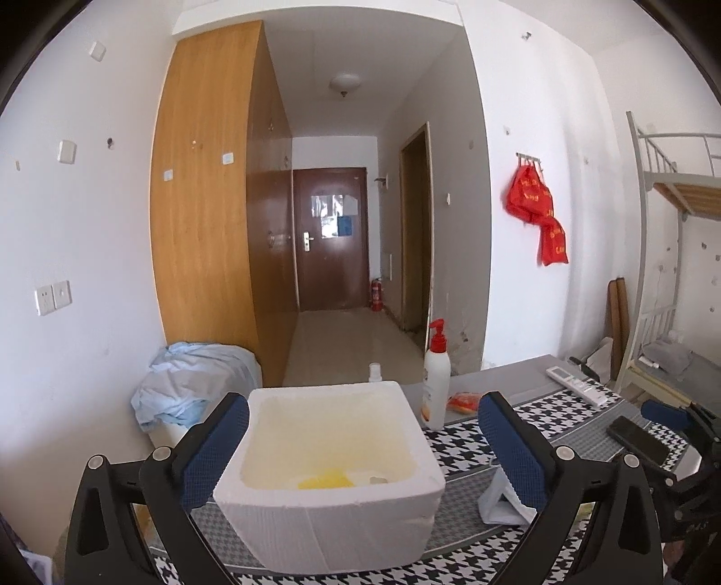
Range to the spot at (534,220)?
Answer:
1.30 m
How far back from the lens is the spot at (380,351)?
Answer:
2.61 m
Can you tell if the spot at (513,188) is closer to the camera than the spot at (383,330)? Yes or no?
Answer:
yes
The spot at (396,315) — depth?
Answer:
3.34 m
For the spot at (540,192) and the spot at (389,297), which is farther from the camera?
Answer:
the spot at (389,297)
